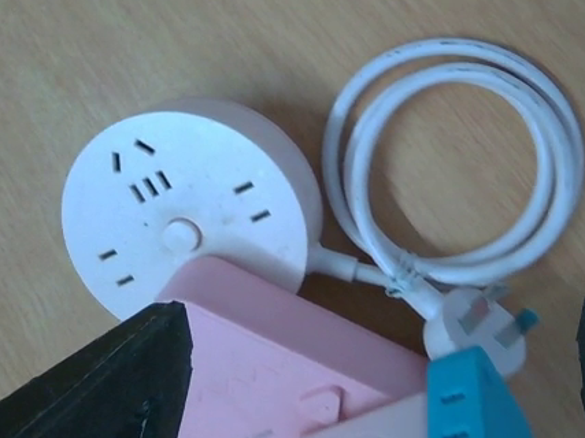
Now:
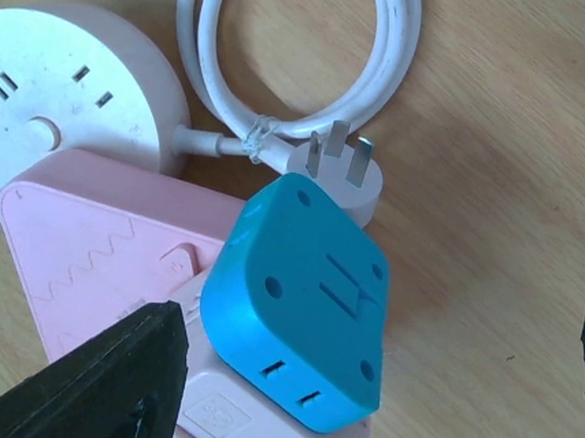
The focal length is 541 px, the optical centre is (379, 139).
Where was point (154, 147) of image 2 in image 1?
[298, 270]
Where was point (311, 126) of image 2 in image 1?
[460, 275]
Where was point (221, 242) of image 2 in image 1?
[373, 391]
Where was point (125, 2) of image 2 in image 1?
[266, 99]
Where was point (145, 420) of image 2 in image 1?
on the gripper
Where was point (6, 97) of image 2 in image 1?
[155, 194]
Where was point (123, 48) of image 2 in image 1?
[290, 169]
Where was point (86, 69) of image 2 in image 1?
[250, 185]
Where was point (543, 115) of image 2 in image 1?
out of view
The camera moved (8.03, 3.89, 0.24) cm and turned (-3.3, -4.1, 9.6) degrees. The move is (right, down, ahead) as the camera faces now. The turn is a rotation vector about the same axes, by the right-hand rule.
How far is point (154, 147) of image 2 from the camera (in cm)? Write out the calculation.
In image 1: (298, 270)
Lens distortion: small
Without the rotation = (298, 270) rotated by (3.3, 4.1, -9.6) degrees = (358, 245)
Disparity in x = 358 − 154 = 204 px
Pixels from centre = 358 − 379 = -21 px
Depth = (focal length × move right − pixels from centre × move ahead) ÷ disparity = (541 × 8.03 − (-21) × 0.24) ÷ 204 = (4344.23 − (-5.04)) ÷ 204 = 4349.27 ÷ 204 = 21.3 cm
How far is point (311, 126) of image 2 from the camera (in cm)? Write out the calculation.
In image 1: (460, 275)
Lens distortion: small
Without the rotation = (460, 275) rotated by (3.3, 4.1, -9.6) degrees = (518, 226)
Disparity in x = 518 − 311 = 207 px
Pixels from centre = 518 − 379 = 139 px
Depth = (focal length × move right − pixels from centre × move ahead) ÷ disparity = (541 × 8.03 − 139 × 0.24) ÷ 207 = (4344.23 − 33.36) ÷ 207 = 4310.87 ÷ 207 = 20.8 cm
